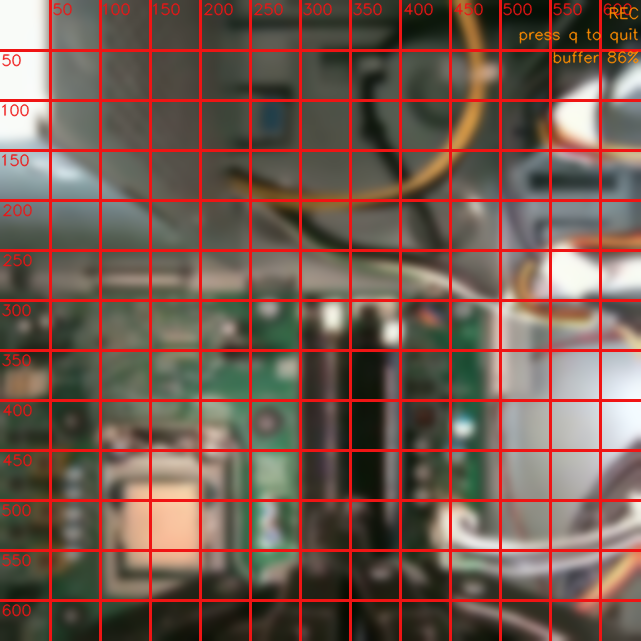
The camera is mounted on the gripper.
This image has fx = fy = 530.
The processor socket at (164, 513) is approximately 31 millimeters in width.
